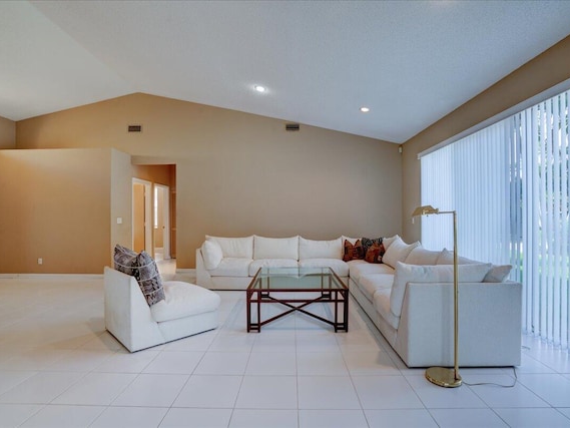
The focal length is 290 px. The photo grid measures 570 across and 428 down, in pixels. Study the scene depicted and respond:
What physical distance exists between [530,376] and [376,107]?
3.72m

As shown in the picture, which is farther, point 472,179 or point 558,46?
point 472,179

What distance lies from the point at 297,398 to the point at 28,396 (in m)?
1.87

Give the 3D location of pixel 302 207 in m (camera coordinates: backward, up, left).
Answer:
(-6.23, 0.13, -0.37)

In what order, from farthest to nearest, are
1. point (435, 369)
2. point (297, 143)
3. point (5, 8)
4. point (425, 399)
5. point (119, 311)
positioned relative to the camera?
1. point (297, 143)
2. point (5, 8)
3. point (119, 311)
4. point (435, 369)
5. point (425, 399)

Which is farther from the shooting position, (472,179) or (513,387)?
(472,179)

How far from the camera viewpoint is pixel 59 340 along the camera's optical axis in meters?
3.05

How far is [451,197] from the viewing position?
14.1 ft

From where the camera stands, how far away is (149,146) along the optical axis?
6.38m

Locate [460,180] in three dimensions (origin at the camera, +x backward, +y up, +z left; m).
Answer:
(-4.04, 0.47, -2.46)

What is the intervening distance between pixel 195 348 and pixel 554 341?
339 centimetres

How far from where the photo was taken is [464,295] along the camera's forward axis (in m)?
2.36

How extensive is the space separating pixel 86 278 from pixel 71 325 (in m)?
2.75

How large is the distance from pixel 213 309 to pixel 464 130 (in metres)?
3.83

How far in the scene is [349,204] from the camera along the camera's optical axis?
6196mm

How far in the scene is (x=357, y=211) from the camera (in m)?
6.19

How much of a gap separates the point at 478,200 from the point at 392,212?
8.35 feet

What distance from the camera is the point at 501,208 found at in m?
3.23

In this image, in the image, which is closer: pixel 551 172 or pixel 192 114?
pixel 551 172

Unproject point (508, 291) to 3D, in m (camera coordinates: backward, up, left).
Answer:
(-2.35, -0.63, -1.83)

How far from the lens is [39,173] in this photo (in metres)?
5.88

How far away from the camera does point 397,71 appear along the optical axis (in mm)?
3316

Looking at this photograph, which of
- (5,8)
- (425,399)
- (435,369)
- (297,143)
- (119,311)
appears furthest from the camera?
(297,143)
